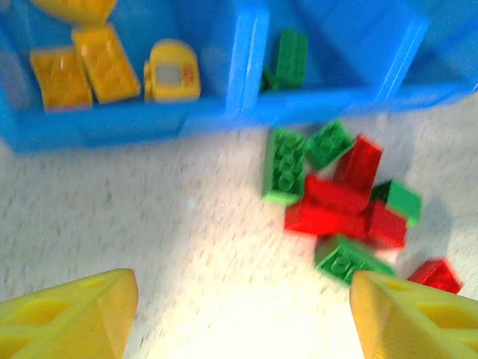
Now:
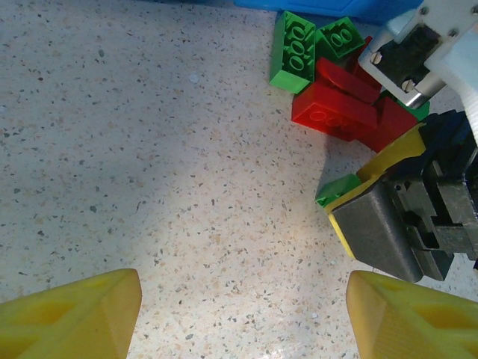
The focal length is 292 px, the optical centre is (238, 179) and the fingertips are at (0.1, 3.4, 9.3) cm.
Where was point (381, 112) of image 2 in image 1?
[370, 219]
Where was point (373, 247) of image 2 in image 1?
out of view
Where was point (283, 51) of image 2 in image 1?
[274, 170]
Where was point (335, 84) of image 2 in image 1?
[322, 200]
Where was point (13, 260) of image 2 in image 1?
out of view
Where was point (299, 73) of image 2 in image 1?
[289, 191]
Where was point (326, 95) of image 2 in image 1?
[312, 215]
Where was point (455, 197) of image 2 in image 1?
out of view
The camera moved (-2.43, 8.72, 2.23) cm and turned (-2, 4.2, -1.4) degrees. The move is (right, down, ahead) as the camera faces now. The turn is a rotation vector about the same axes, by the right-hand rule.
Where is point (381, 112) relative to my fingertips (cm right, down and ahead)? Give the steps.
Same point in image 1: (370, 219)
Lens distortion: small
Corrected for the turn = (370, 219) rotated by (2, -4.2, 1.4) degrees = (344, 210)
Shift in y = 210 - 112 = 98 px
Pixels from centre = 210 - 179 = 31 px
Depth = (focal length * move down - pixels from centre * move ahead) / shift = (292 * 8.72 - 31 * 2.23) / 98 = (2546.24 - 69.13) / 98 = 2477.11 / 98 = 25.3 cm
Right of the camera = (x - centre x) * depth / focal length = (381 - 238) * 25.3 / 292 = 12.4 cm
Down from the camera = (y - centre y) * depth / focal length = (112 - 179) * 25.3 / 292 = -5.8 cm
Offset = (right, down, depth) - fingertips = (12.4, -5.8, 25.3) - (0.1, 3.4, 9.3) = (12.3, -9.2, 16.0) cm
Would closing now pinch that exact spot? no
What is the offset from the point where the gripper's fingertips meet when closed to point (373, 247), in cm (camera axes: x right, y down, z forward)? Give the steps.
Same point in image 1: out of view, so can't triangulate
Estimated depth ~ 16.2 cm
Right of the camera = (x - centre x) * depth / focal length = (373 - 238) * 16.2 / 292 = 7.5 cm
Down from the camera = (y - centre y) * depth / focal length = (247 - 179) * 16.2 / 292 = 3.8 cm
Offset = (right, down, depth) - fingertips = (7.5, 3.8, 16.2) - (0.1, 3.4, 9.3) = (7.4, 0.4, 6.9) cm
Would closing now pinch that exact spot? no
